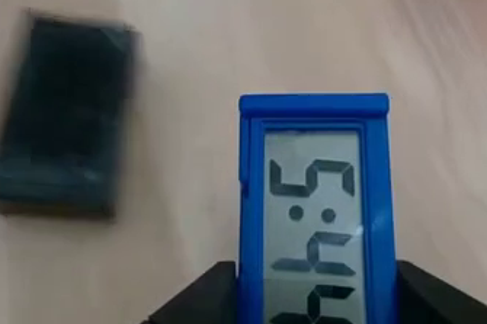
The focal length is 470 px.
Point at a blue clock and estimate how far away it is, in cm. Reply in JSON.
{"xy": [316, 275], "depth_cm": 9.7}
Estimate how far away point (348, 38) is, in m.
0.183
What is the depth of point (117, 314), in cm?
13.0
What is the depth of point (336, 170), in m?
0.104
